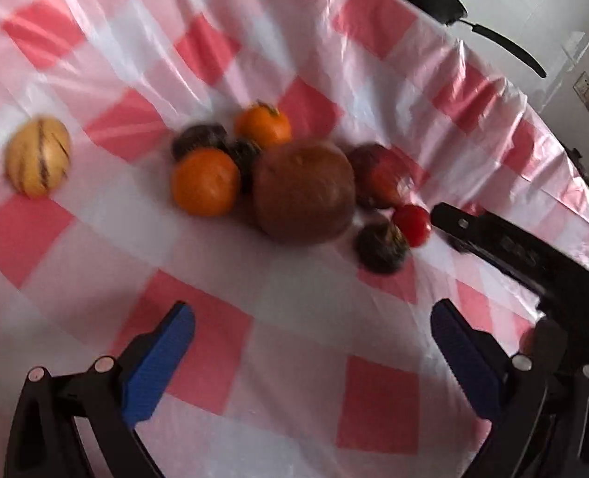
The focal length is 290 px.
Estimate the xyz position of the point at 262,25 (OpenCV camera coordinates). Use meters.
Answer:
(-0.031, -0.182, 0.195)

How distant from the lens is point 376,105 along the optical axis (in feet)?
0.754

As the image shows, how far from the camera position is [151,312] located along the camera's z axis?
12.0 cm

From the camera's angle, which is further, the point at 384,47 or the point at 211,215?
the point at 384,47

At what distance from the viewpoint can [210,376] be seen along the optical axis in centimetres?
11.4

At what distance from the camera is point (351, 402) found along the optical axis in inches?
5.18

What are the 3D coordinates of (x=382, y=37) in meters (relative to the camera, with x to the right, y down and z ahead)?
(0.071, -0.167, 0.186)

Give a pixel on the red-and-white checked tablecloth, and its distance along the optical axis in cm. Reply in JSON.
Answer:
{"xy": [269, 382], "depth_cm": 12.3}

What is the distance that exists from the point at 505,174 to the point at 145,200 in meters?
0.321

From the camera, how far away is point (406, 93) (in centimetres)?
21.4

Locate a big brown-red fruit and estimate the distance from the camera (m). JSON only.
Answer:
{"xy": [304, 192], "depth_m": 0.145}

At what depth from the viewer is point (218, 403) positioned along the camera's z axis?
107 millimetres

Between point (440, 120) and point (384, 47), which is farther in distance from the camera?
point (440, 120)

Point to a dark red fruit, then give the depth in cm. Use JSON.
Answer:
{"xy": [380, 180], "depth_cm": 21.9}

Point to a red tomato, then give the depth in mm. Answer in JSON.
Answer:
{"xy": [411, 224], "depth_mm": 220}

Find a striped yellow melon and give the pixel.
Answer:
(38, 157)

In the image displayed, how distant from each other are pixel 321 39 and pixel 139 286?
0.734 feet

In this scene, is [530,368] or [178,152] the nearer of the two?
[530,368]

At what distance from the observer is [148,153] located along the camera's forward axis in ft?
0.588

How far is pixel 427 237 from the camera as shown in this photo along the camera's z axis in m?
0.226

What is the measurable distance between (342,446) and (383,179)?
0.191m

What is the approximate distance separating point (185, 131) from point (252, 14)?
12.5 centimetres
